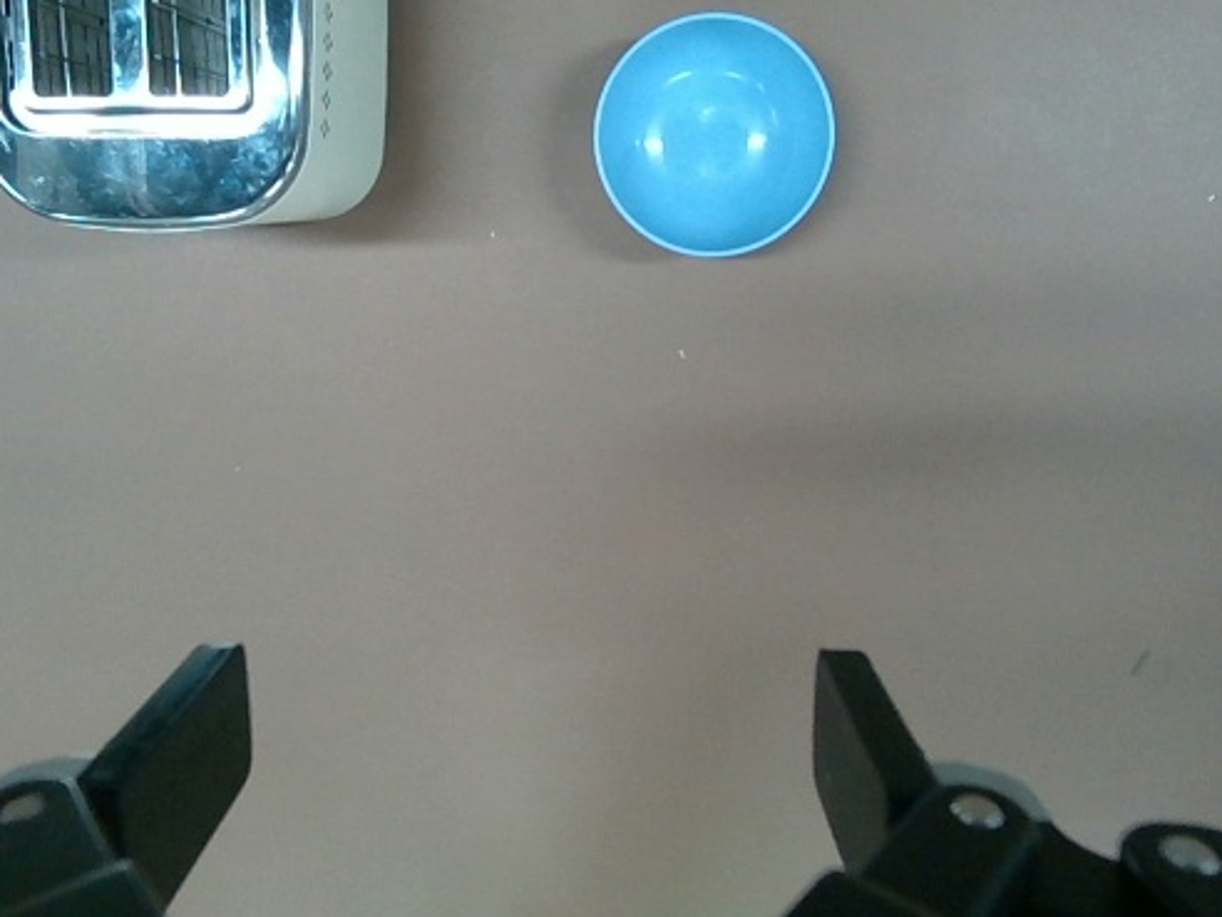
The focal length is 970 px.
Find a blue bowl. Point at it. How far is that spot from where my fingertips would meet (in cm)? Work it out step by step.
Where the fingertips would meet: pixel (531, 707), depth ≈ 16.4 cm
Blue bowl: pixel (714, 120), depth ≈ 57.3 cm
Ahead = object depth - fingertip depth = 57.3 - 16.4 = 40.9 cm
Right of the fingertips ≈ 8.3 cm
Down from the fingertips ≈ -19.5 cm
Straight-line distance = √(ahead² + right² + down²) = √(40.9² + 8.3² + (-19.5)²) = 46.1 cm
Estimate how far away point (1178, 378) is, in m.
0.607
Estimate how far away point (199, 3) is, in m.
0.454
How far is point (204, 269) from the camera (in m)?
0.607
